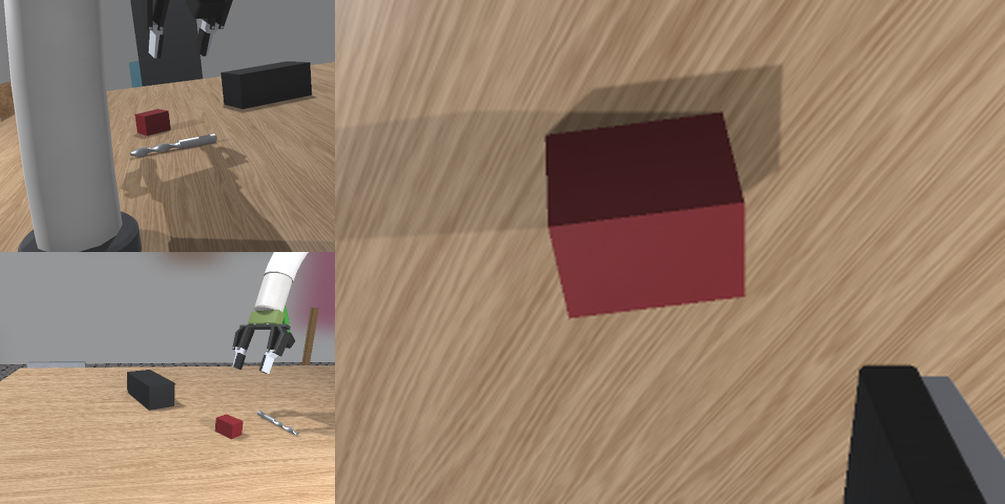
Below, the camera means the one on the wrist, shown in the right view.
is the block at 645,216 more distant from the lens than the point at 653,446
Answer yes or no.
No
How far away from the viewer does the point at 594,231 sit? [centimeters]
20.6 centimeters
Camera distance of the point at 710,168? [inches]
8.4 inches
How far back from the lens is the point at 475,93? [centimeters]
21.3 centimeters
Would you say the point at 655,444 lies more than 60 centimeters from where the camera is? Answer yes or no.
No
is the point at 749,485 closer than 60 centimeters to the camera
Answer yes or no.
Yes
